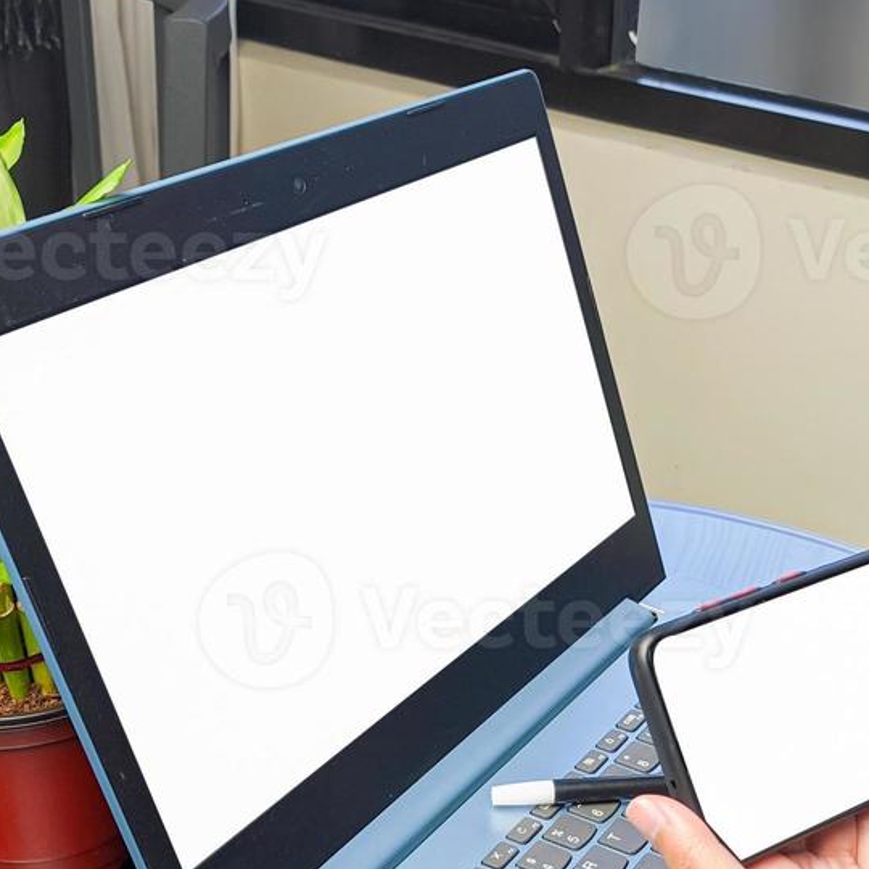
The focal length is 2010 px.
depth reading for the red flower pot at [5, 792] (mm) ... 668
the smartphone at [848, 679] range from camera (mm) ... 661
camera-to-white stylus pen at [575, 792] distance (mm) ... 715
